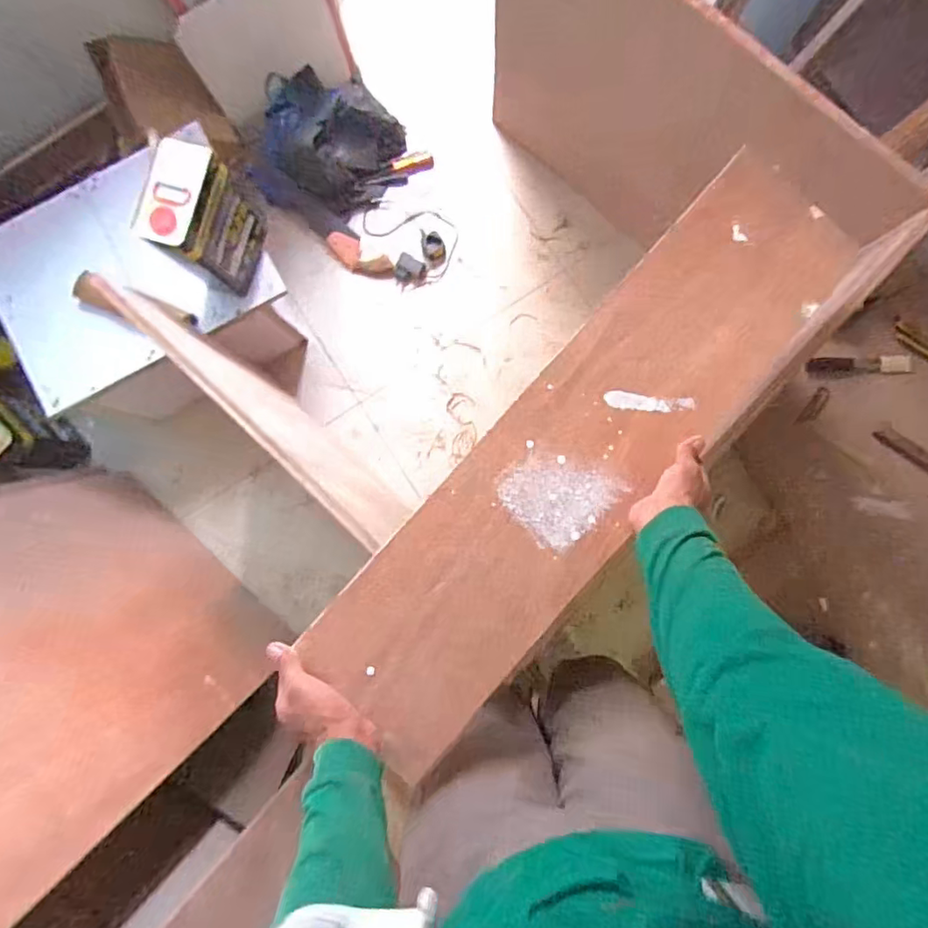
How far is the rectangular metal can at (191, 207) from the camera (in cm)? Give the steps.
Opposite edges: (147, 174), (264, 243)
Actual size ≈ 23.7 cm
Size in pixels = sqrt((264 - 147)^2 + (243 - 174)^2) = 136 px
Focal length ≈ 570 px
Distance = focal length * actual size / size in pixels = 570 * 23.7 / 136 = 99.3 cm
